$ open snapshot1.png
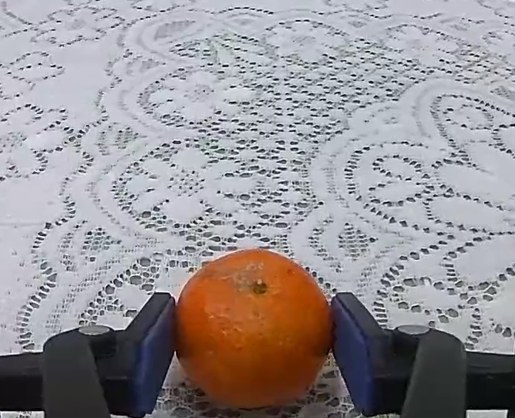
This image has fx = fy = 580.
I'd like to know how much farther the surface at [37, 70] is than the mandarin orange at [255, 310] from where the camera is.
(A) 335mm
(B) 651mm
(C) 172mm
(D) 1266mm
C
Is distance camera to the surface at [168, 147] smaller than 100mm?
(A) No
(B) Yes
A
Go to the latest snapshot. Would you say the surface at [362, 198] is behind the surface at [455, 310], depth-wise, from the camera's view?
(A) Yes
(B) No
A
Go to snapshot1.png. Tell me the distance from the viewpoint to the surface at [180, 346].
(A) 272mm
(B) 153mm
B
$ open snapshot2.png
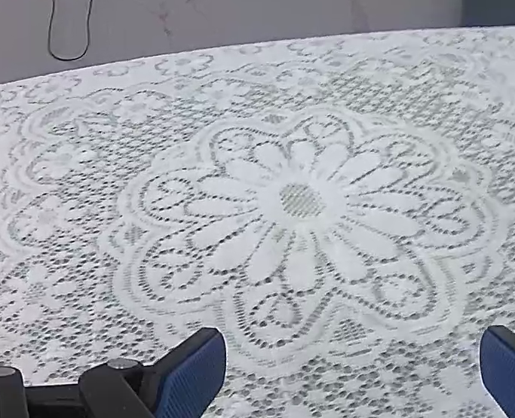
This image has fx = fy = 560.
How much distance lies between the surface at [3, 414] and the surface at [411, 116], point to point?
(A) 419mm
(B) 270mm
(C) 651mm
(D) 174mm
A
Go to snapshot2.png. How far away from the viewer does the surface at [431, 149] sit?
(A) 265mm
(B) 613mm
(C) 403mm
C
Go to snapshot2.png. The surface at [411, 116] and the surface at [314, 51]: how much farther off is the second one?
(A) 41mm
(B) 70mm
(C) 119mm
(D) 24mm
C
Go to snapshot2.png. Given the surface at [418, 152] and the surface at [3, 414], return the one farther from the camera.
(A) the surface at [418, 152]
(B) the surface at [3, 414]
A
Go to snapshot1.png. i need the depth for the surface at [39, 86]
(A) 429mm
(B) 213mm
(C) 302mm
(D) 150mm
C
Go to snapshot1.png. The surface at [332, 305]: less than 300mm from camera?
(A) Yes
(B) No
A
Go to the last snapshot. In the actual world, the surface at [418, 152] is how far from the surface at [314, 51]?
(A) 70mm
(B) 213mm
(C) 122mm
B
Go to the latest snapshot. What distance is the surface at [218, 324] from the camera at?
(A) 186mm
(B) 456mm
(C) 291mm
C
